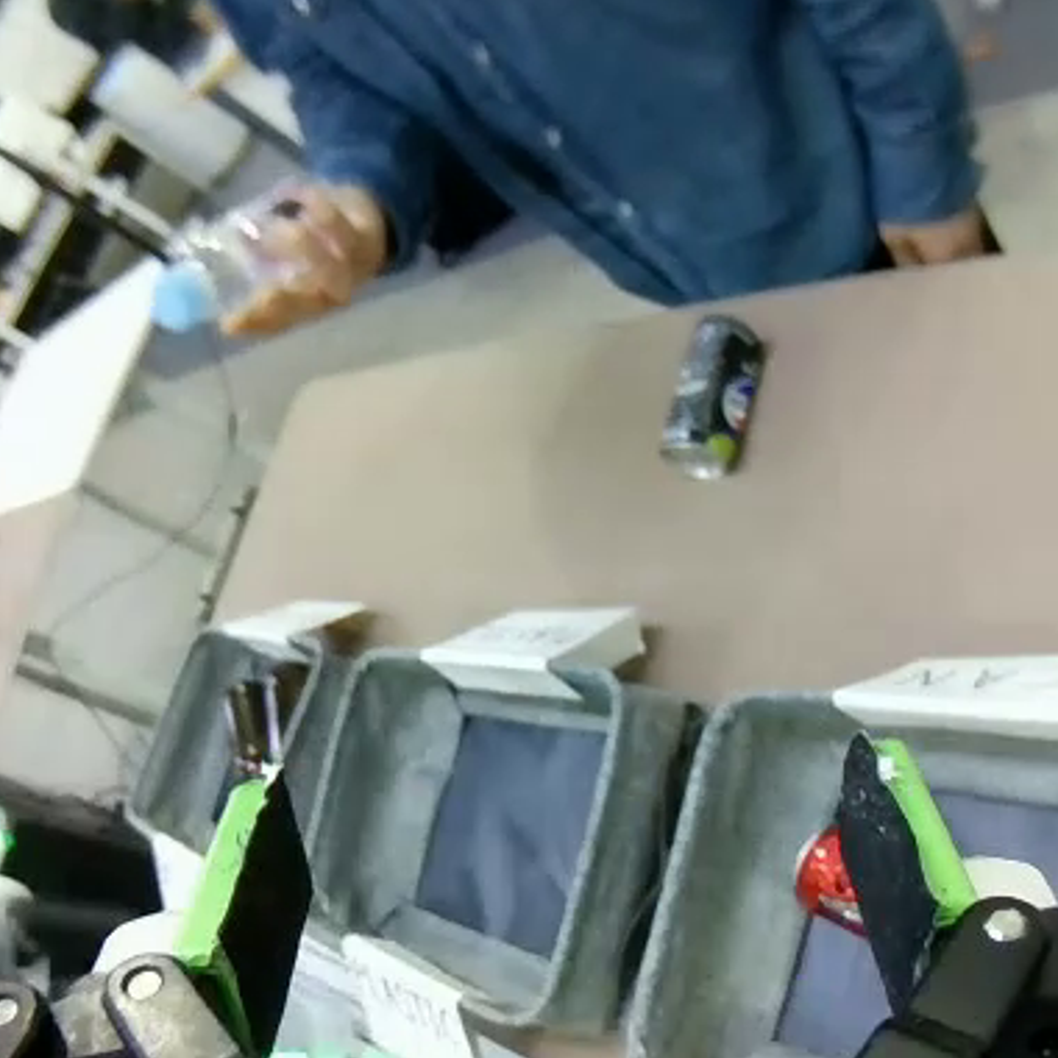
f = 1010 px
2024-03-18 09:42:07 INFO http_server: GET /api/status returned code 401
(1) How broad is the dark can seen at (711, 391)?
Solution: 6.0 cm
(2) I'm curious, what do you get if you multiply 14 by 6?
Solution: It's 84.
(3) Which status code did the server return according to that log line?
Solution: The server returned status code 401.
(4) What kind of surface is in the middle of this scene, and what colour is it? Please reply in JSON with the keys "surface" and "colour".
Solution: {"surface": "table", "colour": "light brown"}
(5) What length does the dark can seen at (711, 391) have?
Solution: 12.3 cm
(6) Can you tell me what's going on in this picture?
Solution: A person in a blue button-up shirt holds a clear bottle beside a table with a can lying on it, while green-edged gripper jaws reach in over a row of grey fabric bins.
